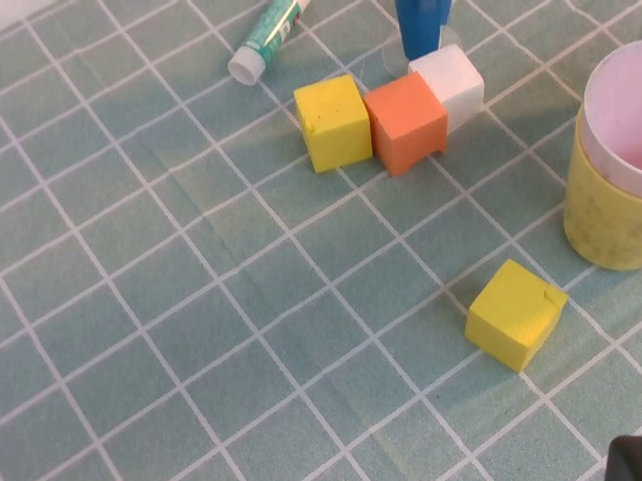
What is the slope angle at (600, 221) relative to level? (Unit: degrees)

83°

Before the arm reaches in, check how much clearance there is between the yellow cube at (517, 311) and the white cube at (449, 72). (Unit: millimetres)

110 mm

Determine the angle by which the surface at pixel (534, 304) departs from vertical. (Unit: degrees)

89°

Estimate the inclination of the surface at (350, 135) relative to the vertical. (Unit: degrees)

0°

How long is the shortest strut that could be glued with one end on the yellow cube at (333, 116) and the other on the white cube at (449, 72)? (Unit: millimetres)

35 mm

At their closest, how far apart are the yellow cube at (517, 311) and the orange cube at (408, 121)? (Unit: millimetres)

93 mm

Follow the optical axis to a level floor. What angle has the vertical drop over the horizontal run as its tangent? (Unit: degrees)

59°

